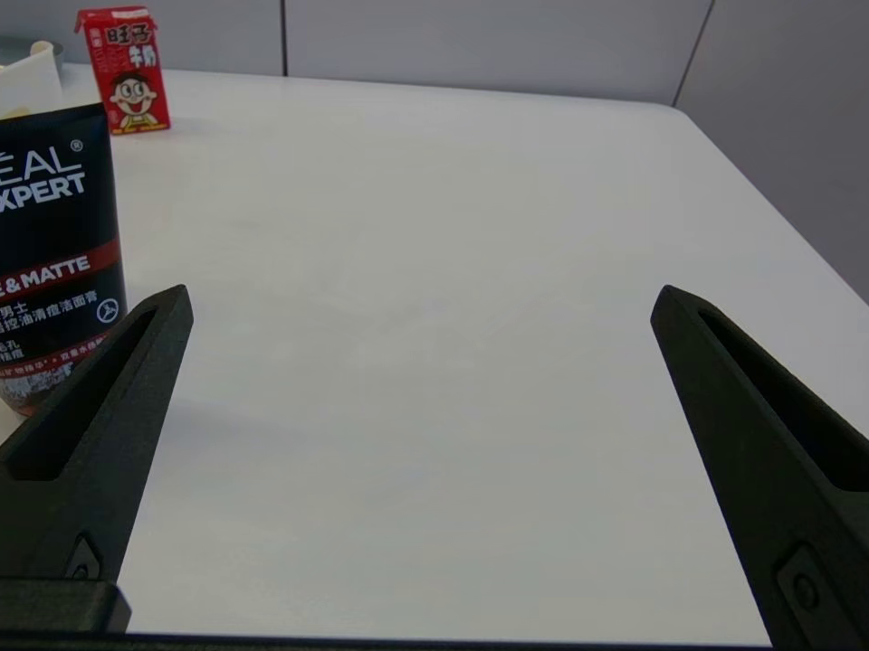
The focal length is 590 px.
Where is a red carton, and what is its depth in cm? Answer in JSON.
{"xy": [117, 28], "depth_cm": 48.7}
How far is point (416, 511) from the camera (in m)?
0.260
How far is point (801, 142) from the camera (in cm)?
64.8
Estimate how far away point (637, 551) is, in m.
0.249
